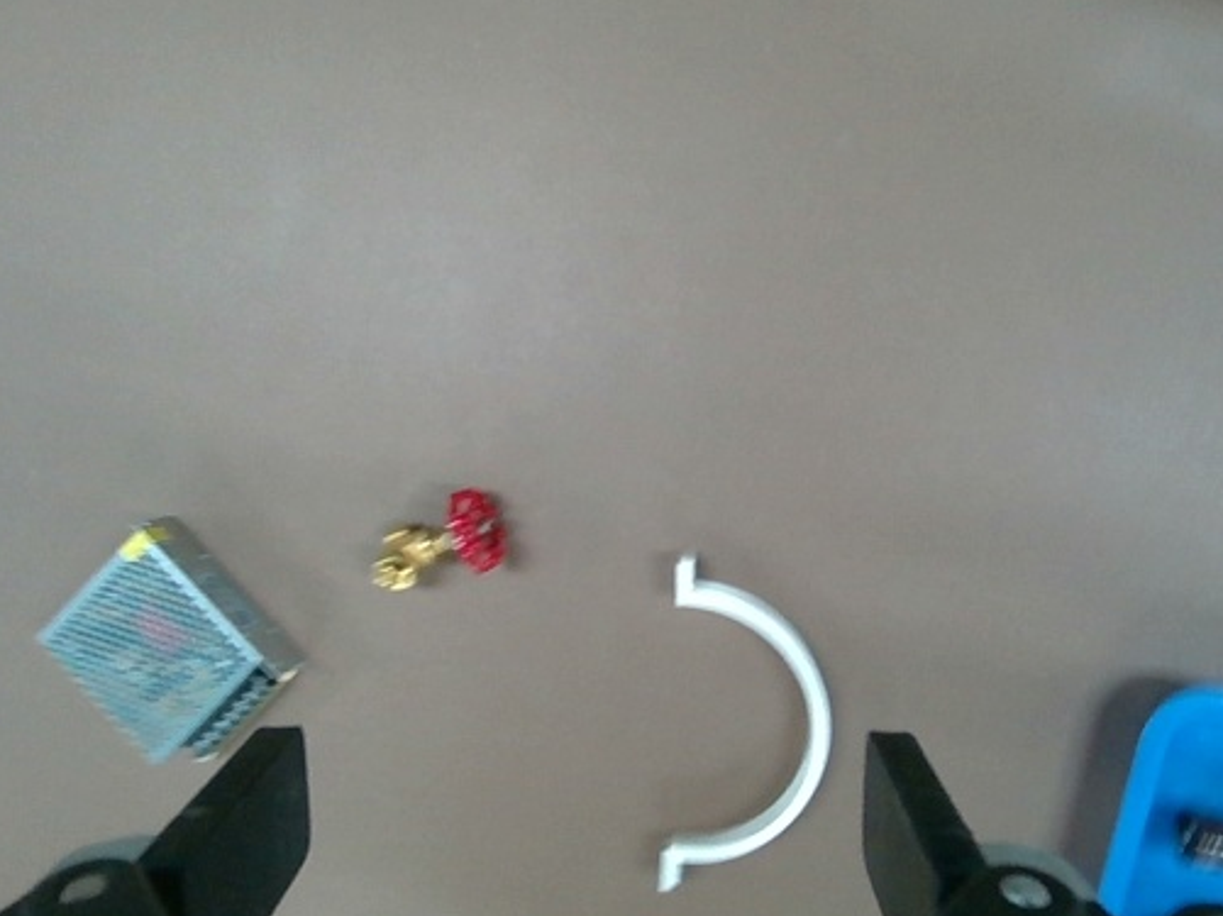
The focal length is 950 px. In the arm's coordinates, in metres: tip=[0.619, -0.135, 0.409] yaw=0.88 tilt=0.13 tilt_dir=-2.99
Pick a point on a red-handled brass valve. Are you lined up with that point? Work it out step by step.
Red-handled brass valve: pixel (467, 533)
Going straight down, the gripper lands at: (694, 525)
Offset right in the picture: about -0.129 m
Offset up in the picture: about 0.000 m
Picture right, in the arm's axes = (cos(yaw), sin(yaw)) = (cos(0.88), sin(0.88)) = (0.637, 0.771)
Picture up, in the arm's axes = (-sin(yaw), cos(yaw)) = (-0.771, 0.637)
Move = offset right * picture right + offset up * picture up = -0.129 * (0.637, 0.771) + 0.000 * (-0.771, 0.637) = (-0.082, -0.099) m
Goal = tip + move = (0.619, -0.135) + (-0.082, -0.099) = (0.537, -0.234) m
Distance to move = sqrt((-0.082)^2 + (-0.099)^2) = 0.129 m
Lined up (within 0.02 m)? 0.129 >= 0.02, so no
